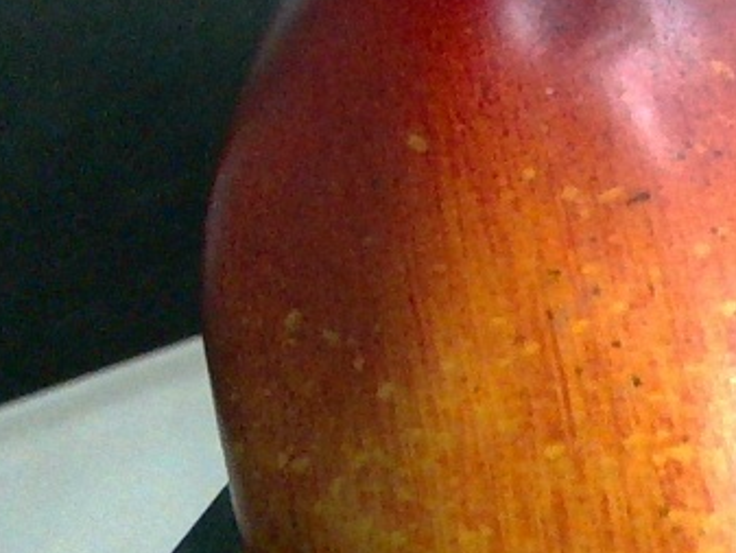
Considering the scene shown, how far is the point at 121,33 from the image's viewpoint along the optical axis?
37.4 cm

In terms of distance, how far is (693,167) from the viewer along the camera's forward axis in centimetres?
5.8

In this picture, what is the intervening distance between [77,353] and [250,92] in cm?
23.7

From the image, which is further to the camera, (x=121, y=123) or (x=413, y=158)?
(x=121, y=123)

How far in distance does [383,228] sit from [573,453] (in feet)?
0.066

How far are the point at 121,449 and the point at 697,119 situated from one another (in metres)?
0.237

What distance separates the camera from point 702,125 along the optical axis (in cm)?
5.8

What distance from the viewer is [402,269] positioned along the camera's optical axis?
0.203 feet

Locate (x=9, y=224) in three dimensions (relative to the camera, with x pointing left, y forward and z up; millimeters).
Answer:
(125, 331, 20)

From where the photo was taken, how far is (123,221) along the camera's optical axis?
322 mm

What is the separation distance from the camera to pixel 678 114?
58 millimetres

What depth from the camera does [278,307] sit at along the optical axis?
0.223 ft

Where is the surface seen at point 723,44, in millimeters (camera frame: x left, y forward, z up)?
(-25, 59, 17)

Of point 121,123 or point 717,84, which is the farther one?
point 121,123

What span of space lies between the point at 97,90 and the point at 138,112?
0.075ft

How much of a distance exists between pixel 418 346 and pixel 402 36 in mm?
23

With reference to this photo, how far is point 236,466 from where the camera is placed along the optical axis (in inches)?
2.86

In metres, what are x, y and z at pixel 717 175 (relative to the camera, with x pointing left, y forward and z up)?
(-0.024, 0.058, 0.007)

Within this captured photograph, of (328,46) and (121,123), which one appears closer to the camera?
(328,46)

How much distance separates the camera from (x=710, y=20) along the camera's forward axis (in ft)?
0.197
